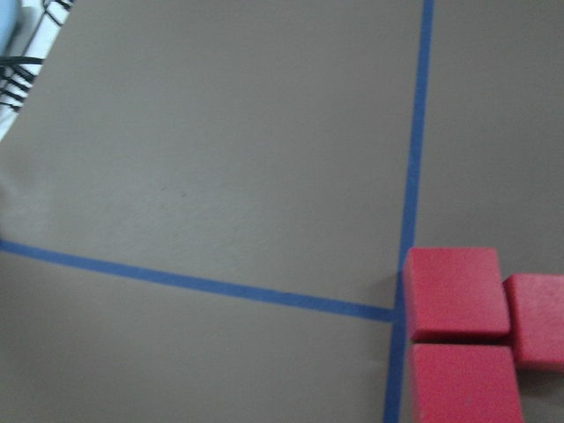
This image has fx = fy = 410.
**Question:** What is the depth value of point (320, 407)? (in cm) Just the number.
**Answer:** 26.7

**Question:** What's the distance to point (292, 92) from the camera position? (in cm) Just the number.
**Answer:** 37.1

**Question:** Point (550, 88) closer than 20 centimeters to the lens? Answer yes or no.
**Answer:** No.

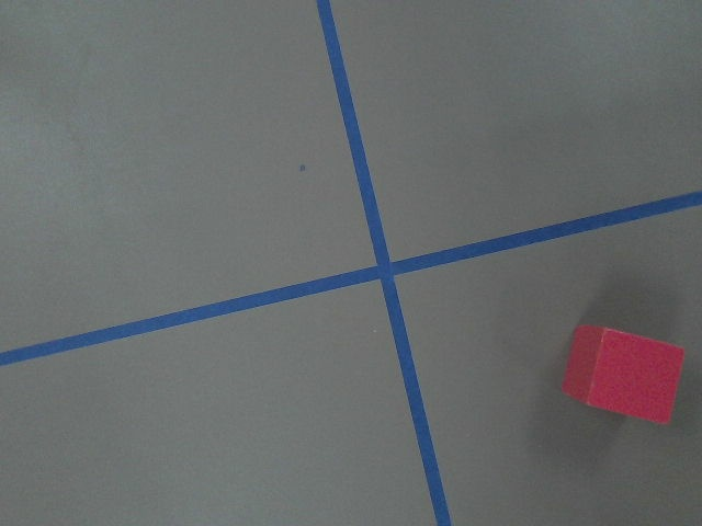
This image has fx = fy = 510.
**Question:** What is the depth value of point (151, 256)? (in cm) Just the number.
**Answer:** 39.2

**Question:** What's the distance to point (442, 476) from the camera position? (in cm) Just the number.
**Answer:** 36.7

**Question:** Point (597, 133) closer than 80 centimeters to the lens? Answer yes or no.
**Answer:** Yes.

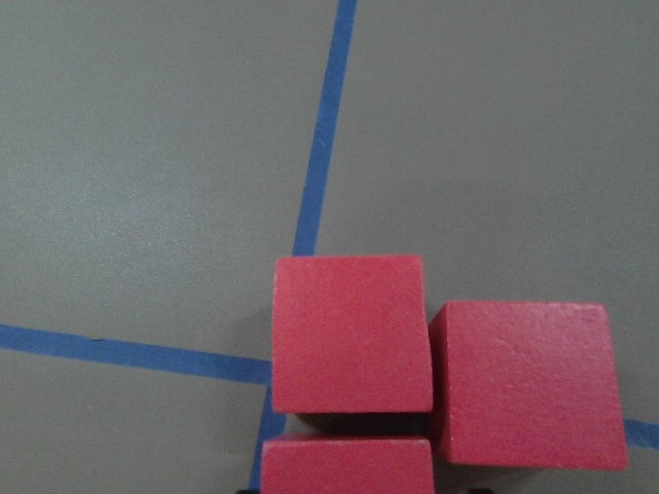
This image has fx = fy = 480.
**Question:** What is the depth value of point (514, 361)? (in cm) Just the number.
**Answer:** 14.8

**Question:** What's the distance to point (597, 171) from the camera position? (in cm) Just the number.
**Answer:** 21.9

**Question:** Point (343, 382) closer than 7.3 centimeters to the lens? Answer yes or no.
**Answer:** No.

